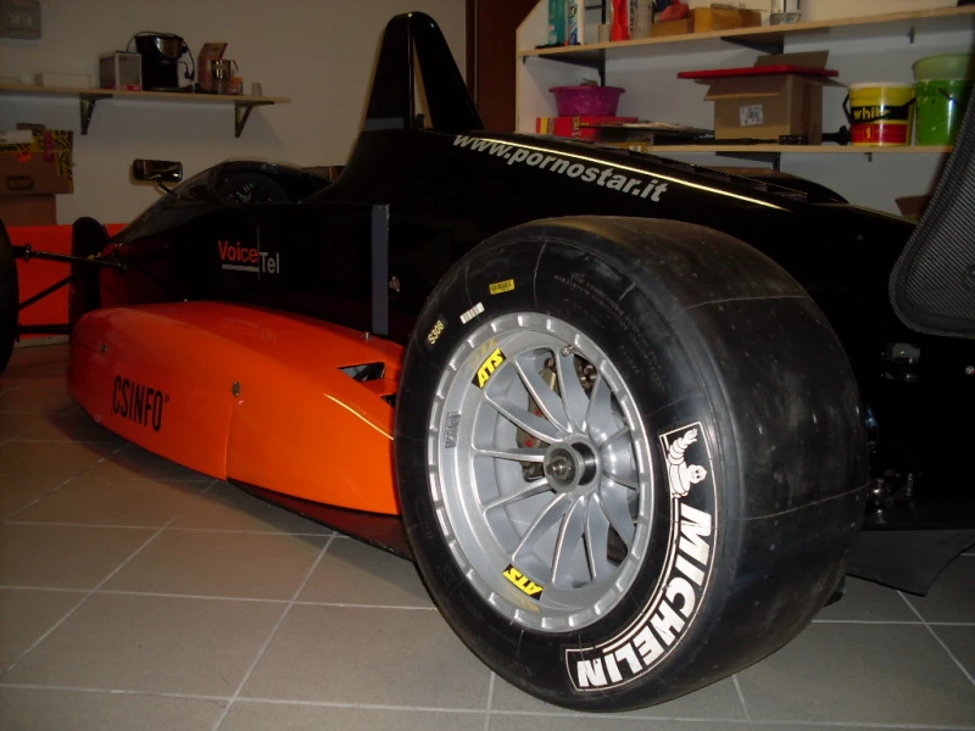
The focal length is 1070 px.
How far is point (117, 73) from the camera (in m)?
4.23
